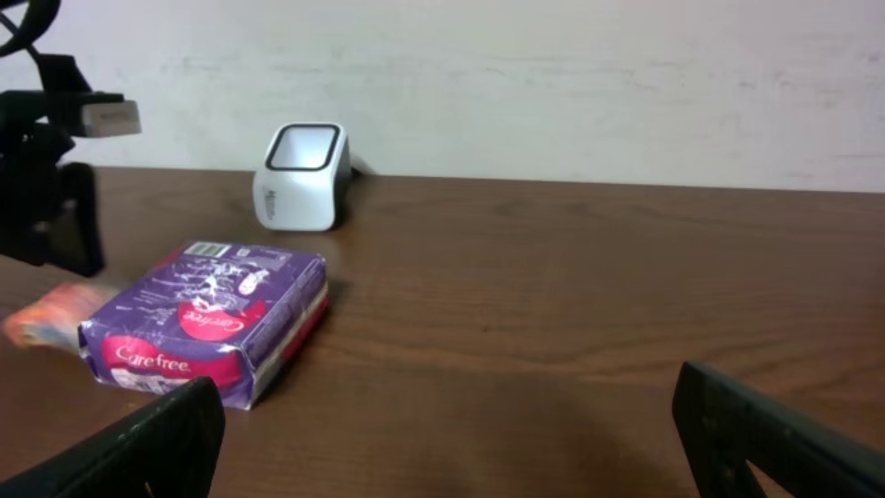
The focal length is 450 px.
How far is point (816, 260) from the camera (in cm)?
43.1
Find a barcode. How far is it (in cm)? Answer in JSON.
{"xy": [210, 249], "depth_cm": 34.9}
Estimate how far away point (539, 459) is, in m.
0.26
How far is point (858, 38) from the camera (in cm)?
48.4
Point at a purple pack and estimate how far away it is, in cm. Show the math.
Pixel: (213, 318)
Edge pixels: (111, 301), (304, 336)
Size in pixels = √((304 − 111)² + (336 − 301)²) = 196 px
Real size ≈ 12.9 cm
Depth = focal length × real size ÷ size in pixels = 450 × 12.9 ÷ 196 = 29.6 cm
